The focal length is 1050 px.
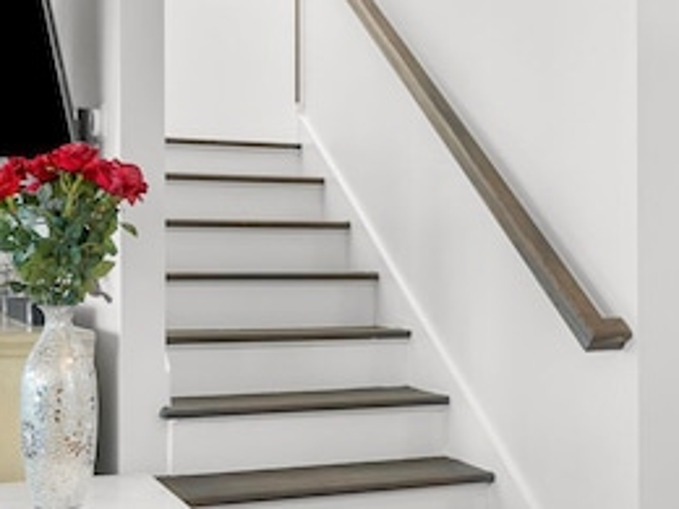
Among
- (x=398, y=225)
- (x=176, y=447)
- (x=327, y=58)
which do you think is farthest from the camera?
(x=327, y=58)

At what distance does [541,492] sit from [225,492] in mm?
803

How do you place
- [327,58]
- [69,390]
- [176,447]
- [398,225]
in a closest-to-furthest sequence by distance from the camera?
[69,390] < [176,447] < [398,225] < [327,58]

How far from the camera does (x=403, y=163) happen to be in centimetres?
358

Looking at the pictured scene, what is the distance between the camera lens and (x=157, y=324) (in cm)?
280

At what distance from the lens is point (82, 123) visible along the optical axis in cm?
324

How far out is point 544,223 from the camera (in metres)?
2.69

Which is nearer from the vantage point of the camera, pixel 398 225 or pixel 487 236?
pixel 487 236

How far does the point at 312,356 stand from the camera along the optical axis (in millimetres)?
3355

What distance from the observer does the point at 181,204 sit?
406 centimetres

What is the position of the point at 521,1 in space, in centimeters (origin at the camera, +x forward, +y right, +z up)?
(285, 48, 67)

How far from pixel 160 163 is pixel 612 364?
129 cm

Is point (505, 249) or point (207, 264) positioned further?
point (207, 264)

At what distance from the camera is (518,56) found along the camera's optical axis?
2.85 meters

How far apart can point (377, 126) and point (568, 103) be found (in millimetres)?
1297

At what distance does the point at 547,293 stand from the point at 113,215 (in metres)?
1.02

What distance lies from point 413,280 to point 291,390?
55 centimetres

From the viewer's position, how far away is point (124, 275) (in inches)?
109

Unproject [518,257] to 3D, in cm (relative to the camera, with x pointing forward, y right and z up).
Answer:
(282, 47, -1)

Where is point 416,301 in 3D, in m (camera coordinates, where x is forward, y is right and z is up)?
(3.45, 0.25, -0.15)

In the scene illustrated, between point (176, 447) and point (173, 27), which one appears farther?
point (173, 27)

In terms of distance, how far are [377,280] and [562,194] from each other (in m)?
1.20

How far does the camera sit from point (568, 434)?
2.58 metres
